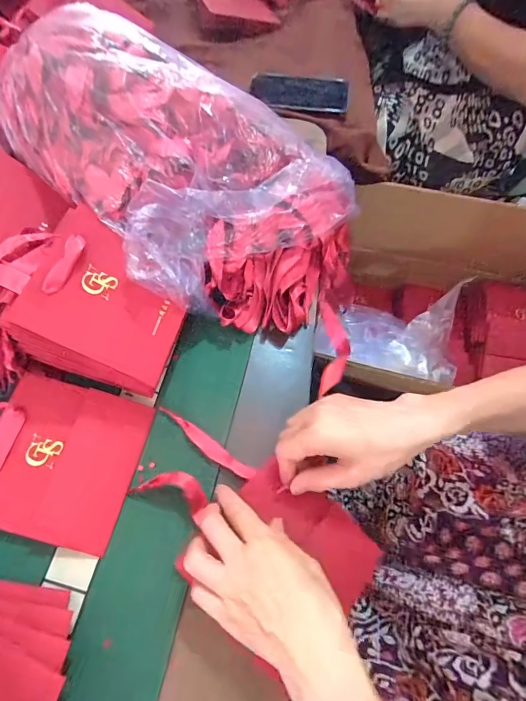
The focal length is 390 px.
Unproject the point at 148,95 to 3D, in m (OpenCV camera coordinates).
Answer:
(-0.117, -0.258, 0.381)

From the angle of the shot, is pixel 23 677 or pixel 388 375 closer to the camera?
pixel 23 677

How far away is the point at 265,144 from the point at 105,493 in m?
0.380

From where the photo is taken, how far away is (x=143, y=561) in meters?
0.359

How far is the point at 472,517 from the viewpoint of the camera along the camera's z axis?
16.81 inches

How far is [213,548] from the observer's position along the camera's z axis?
31.0 centimetres

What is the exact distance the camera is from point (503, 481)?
17.85 inches

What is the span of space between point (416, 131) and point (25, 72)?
676mm

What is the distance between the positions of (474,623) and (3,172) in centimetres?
63.5

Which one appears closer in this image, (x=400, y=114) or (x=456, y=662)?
(x=456, y=662)

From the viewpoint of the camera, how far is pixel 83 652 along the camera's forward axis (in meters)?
0.318

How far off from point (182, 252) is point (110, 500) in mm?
250

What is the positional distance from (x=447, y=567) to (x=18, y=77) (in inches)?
25.88

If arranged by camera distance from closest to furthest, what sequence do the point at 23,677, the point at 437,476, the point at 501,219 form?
1. the point at 23,677
2. the point at 437,476
3. the point at 501,219

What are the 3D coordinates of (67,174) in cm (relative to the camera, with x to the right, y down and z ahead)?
(-20.2, -18.2, 38.5)

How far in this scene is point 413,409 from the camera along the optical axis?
1.162ft

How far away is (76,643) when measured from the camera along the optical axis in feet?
1.049

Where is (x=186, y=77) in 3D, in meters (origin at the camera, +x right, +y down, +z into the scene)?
(-0.076, -0.268, 0.372)

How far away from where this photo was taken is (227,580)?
292 millimetres

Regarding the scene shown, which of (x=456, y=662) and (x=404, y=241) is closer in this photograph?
(x=456, y=662)

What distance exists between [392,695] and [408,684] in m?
0.025

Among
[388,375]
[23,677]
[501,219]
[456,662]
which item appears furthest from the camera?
[501,219]

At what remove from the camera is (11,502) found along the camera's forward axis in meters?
0.347
